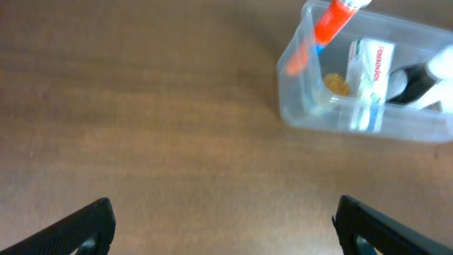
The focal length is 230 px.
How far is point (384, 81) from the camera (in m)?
0.30
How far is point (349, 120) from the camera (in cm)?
28.6
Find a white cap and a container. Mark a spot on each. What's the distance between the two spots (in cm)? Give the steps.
White cap: at (439, 64), depth ~ 27.5 cm
Container: at (315, 109), depth ~ 25.4 cm
Offset in the image plane ~ 16.9 cm
Depth offset = 27.5 - 25.4 = 2.1 cm
Distance = sqrt(offset in the image plane**2 + depth offset**2) = sqrt(16.9**2 + 2.1**2) = 17.0 cm
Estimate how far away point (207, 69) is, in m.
0.32
